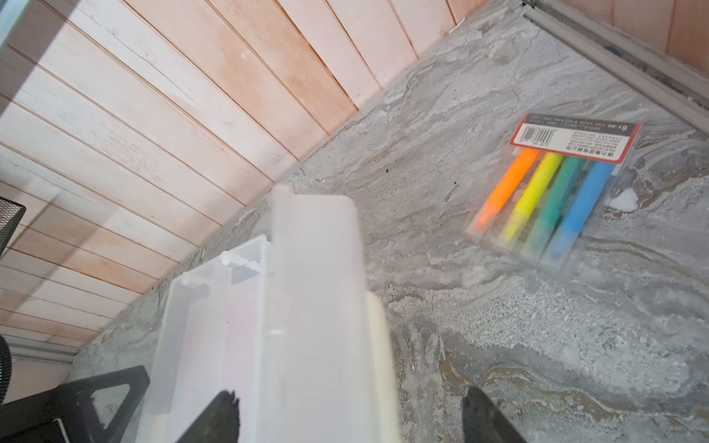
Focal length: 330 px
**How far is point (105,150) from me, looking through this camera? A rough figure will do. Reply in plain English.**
Close to 507 mm.

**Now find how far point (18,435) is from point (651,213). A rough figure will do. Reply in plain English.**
That's roughly 486 mm.

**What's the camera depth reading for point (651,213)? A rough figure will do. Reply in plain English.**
The camera is 266 mm from point (651,213).

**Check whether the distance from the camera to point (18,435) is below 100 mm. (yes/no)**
No

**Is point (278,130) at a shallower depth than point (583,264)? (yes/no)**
No

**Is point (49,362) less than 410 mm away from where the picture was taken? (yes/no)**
No

